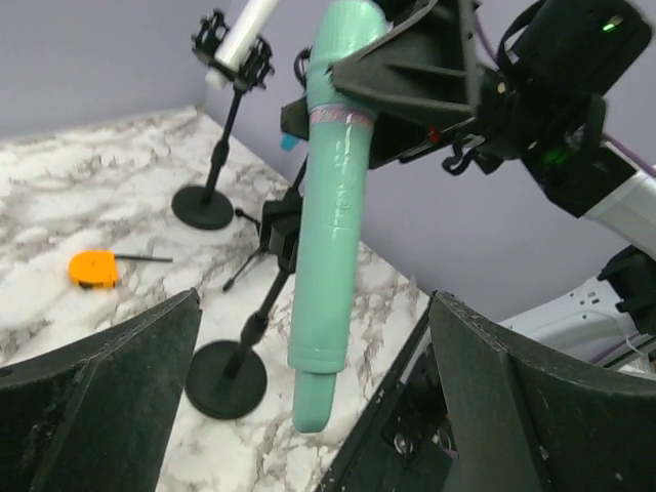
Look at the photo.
Input: If the camera photo were rotated 360 degrees, which side of the mic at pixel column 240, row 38 would the teal microphone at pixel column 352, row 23 appear on: left or right?
(a) right
(b) left
Output: a
Input: If someone who confuses left with right were asked to point at the object on the left here, which would they point at, the mic or the teal microphone?
(a) the mic
(b) the teal microphone
Output: b
